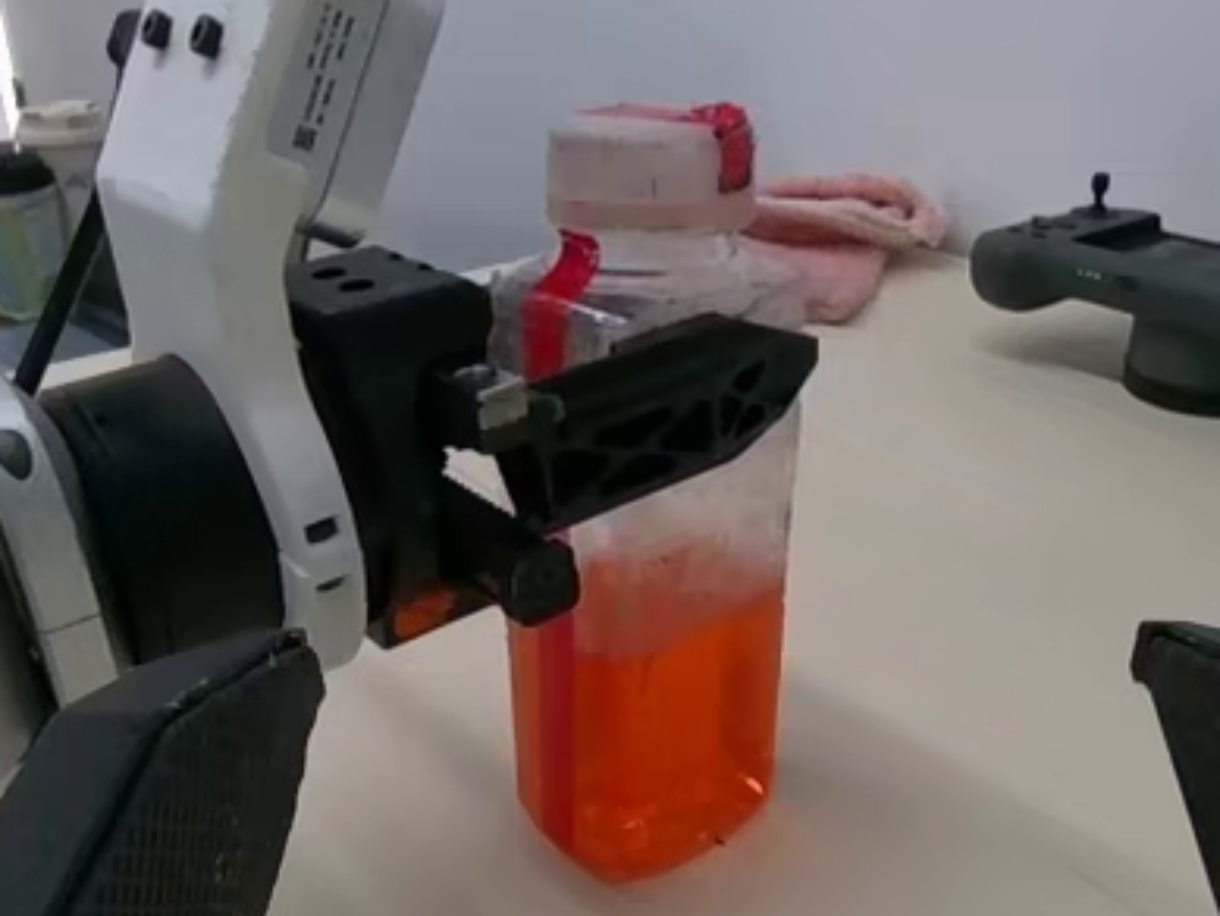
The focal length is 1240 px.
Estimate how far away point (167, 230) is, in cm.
16.6
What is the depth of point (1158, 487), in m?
0.45
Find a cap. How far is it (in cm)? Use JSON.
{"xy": [628, 161], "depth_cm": 21.4}
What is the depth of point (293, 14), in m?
0.15
